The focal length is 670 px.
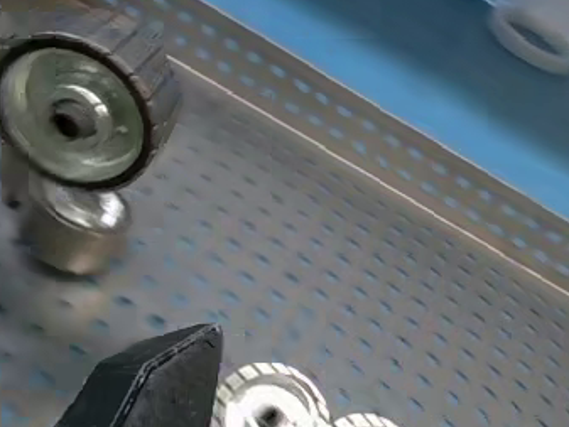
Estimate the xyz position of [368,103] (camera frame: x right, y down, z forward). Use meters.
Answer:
(0.045, -0.057, 0.354)

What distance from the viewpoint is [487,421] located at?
26.8 cm

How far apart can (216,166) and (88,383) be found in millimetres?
258

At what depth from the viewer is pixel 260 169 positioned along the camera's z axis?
344 millimetres

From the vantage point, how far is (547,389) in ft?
0.959

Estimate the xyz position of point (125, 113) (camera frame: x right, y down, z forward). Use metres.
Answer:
(-0.039, -0.024, 0.174)

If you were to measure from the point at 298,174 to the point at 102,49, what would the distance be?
0.642 ft

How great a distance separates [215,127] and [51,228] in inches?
5.17

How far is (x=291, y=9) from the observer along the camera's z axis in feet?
1.583

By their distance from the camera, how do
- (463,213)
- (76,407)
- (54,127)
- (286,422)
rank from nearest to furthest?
(76,407)
(54,127)
(286,422)
(463,213)

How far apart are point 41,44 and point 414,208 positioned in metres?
0.239

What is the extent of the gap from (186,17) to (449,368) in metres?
0.232

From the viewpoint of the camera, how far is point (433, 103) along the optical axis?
1.503 ft

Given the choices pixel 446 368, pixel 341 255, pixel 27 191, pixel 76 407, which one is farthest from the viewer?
pixel 341 255

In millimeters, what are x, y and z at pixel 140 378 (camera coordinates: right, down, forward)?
(-17, 20, 79)

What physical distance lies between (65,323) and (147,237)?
0.179 ft

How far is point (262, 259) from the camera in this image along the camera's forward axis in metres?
0.296

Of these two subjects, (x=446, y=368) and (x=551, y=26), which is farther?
(x=551, y=26)

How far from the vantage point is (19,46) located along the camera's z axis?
0.165 m

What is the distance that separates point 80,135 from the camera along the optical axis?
0.590 ft

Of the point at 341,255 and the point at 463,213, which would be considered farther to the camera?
the point at 463,213

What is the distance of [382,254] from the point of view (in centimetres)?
32.5

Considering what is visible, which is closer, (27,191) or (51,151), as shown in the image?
(51,151)
